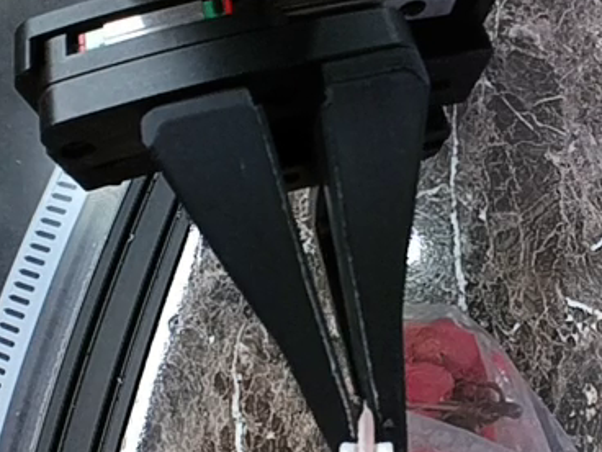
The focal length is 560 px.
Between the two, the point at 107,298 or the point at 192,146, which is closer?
the point at 192,146

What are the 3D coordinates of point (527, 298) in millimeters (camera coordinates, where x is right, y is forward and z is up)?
(175, 407, -57)

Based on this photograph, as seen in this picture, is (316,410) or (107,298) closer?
(316,410)

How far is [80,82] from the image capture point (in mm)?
94

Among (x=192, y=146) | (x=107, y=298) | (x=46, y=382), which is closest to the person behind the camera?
(x=192, y=146)

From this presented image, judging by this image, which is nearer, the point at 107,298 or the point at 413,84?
the point at 413,84

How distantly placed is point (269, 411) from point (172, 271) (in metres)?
0.12

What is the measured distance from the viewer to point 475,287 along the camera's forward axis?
40.9 centimetres

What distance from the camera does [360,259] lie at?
0.319 ft

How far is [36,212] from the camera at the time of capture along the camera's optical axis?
416 millimetres

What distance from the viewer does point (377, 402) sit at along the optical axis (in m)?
0.10

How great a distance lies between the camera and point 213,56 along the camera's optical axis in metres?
0.10

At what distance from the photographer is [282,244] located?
96mm

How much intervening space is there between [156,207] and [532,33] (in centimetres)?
40.5

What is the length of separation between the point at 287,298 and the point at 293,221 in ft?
0.04

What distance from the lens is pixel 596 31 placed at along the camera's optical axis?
1.738ft

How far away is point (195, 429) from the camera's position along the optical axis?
14.22 inches

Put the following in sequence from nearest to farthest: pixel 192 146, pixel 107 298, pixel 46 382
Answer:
pixel 192 146 < pixel 46 382 < pixel 107 298

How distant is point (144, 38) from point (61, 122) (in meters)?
0.02

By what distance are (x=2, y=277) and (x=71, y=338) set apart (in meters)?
0.08

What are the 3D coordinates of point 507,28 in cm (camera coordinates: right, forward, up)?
(20.8, 52.1, 20.3)

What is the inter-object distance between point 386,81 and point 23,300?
0.38 m

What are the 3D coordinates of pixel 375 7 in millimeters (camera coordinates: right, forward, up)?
(14, 106, 44)
